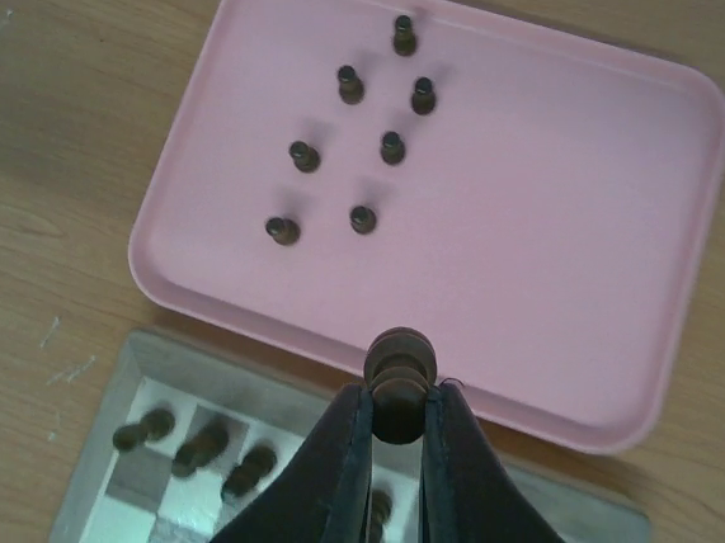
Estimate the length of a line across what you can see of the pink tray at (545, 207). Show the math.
Physical size: about 30.8 cm
Edge pixels: (175, 121), (693, 276)
Size in the image = sqrt((693 - 175)^2 + (276 - 121)^2) = 541 px
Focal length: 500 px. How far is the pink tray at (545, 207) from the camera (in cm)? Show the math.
Distance from the camera = focal length * physical size / size in the image = 500 * 30.8 / 541 = 28.5 cm
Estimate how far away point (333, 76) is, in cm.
30.4
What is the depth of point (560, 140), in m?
0.291
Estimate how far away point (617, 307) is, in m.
0.278
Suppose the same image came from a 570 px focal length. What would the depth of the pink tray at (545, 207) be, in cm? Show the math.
Distance from the camera = focal length * physical size / size in the image = 570 * 30.8 / 541 = 32.5 cm
